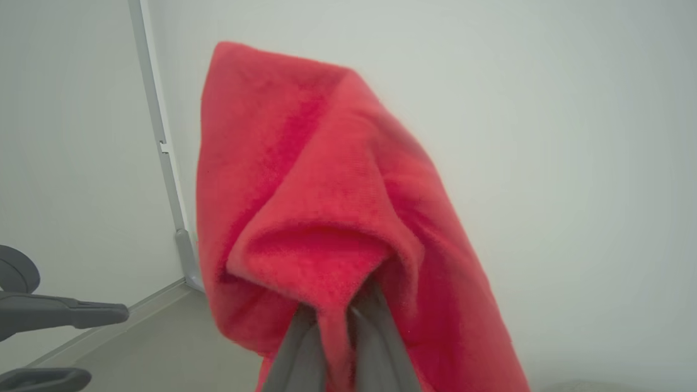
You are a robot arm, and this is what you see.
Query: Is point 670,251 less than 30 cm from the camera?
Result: no
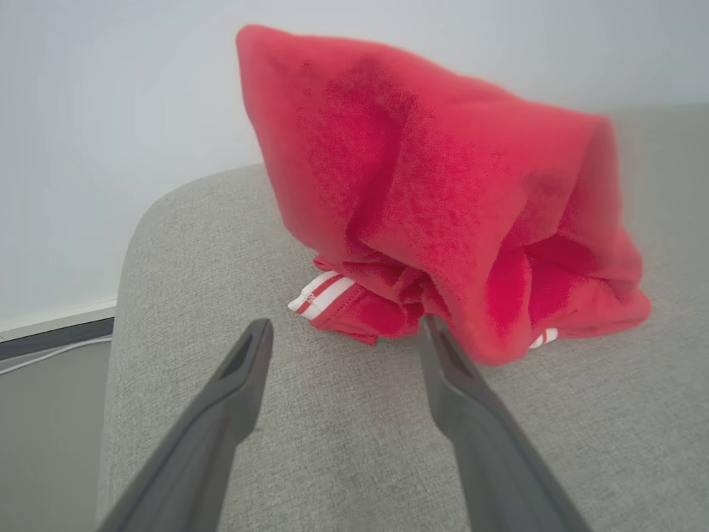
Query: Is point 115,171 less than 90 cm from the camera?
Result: yes
